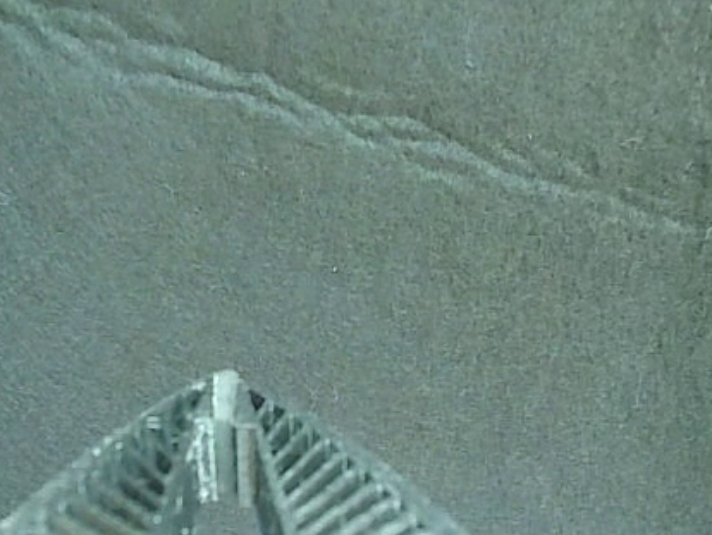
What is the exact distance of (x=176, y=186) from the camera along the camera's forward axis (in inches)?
8.42

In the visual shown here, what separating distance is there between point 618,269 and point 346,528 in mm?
154

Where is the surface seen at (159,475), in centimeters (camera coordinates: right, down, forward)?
(-2.7, 2.9, 10.6)

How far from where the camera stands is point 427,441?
0.230 m

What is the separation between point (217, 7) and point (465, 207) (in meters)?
0.086

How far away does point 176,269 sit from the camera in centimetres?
21.7

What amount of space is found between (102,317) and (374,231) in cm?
8.1

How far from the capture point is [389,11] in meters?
0.212

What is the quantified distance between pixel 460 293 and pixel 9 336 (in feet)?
0.422

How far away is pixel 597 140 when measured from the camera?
8.79 inches

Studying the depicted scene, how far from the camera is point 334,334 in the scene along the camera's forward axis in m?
0.224

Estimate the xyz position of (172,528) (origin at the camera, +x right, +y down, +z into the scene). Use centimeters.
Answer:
(-2.4, 3.4, 10.0)

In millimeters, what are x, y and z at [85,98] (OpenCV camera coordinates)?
(-73, -45, 207)

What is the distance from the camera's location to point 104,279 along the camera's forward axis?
8.49 inches

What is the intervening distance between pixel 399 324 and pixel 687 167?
91mm

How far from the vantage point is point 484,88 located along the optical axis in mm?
218

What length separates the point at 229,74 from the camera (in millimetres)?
210

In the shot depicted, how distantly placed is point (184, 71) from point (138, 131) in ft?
0.067
